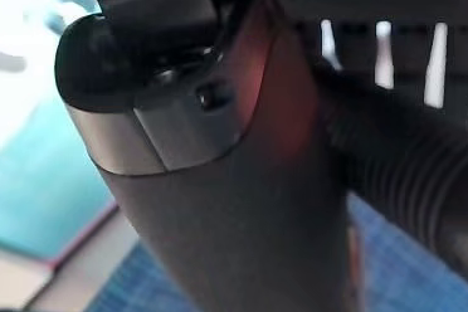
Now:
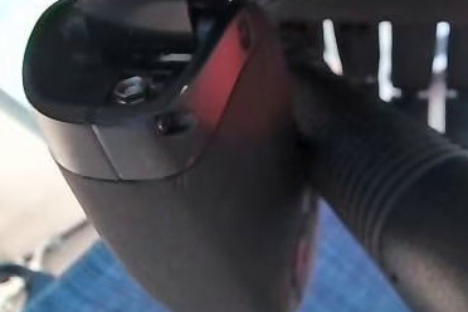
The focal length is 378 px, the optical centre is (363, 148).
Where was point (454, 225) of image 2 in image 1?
on the gripper
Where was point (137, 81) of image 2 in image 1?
moved
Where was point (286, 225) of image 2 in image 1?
on the gripper
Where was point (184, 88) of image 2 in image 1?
moved
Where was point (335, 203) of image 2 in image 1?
on the gripper
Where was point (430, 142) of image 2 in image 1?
on the gripper
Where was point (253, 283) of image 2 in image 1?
on the gripper
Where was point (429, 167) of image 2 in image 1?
on the gripper
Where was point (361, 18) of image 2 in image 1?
on the gripper
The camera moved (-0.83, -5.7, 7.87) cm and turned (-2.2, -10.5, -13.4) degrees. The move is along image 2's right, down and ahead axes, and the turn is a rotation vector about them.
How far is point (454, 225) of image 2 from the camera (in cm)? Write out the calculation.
Match in image 1: it moves with the camera, so can't triangulate
Estimated depth: about 6.1 cm
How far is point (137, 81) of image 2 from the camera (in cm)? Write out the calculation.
Match in image 1: it moved, so can't triangulate
Estimated depth: about 5.8 cm
